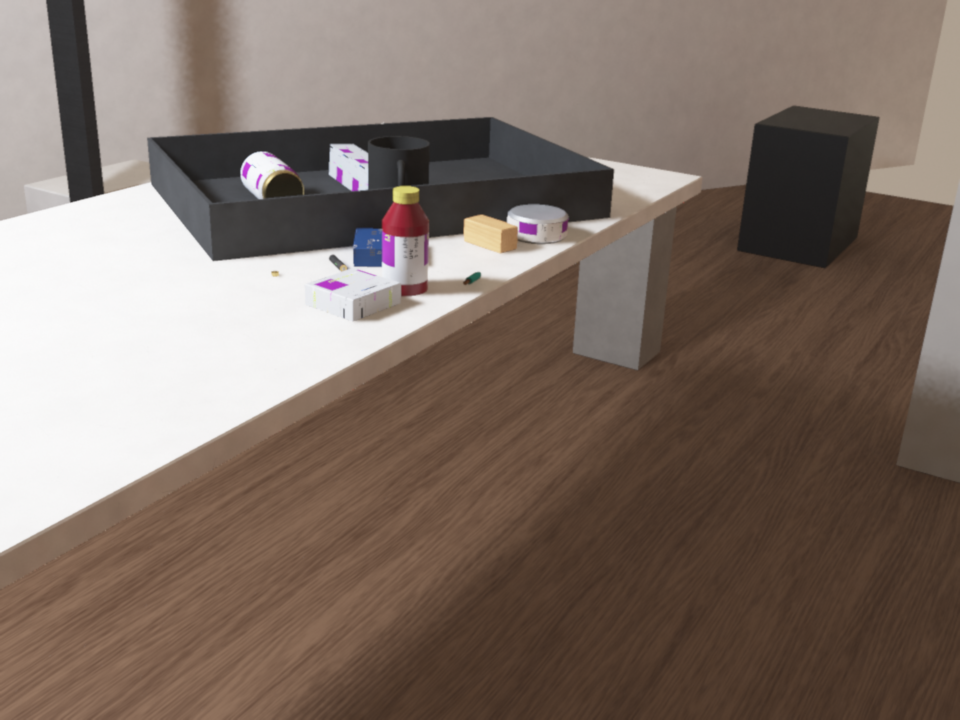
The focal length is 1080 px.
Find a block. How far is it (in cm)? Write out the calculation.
Position in the image: (490, 234)
Opposite edges: (464, 226), (516, 242)
Span in the image = √((516 − 464)² + (242 − 226)²) = 54 px
Actual span ≈ 7.7 cm
Depth = focal length × actual span ÷ span in the image = 1080 × 7.7 ÷ 54 = 154.0 cm
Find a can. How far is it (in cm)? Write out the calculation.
Position in the image: (539, 223)
Opposite edges: (512, 224), (567, 224)
Span in the image = 567 − 512 = 55 px
Actual span ≈ 7.6 cm
Depth = focal length × actual span ÷ span in the image = 1080 × 7.6 ÷ 55 = 149.2 cm
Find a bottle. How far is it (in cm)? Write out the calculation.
Position in the image: (406, 242)
Opposite edges: (405, 186), (405, 296)
Span in the image = 296 − 186 = 110 px
Actual span ≈ 13.0 cm
Depth = focal length × actual span ÷ span in the image = 1080 × 13.0 ÷ 110 = 127.6 cm
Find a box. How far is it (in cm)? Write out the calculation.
Position in the image: (352, 294)
Opposite edges: (313, 307), (395, 281)
Span in the image = √((395 − 313)² + (307 − 281)²) = 86 px
Actual span ≈ 9.9 cm
Depth = focal length × actual span ÷ span in the image = 1080 × 9.9 ÷ 86 = 124.3 cm
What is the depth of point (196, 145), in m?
1.700
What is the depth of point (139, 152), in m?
4.060
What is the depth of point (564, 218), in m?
1.496
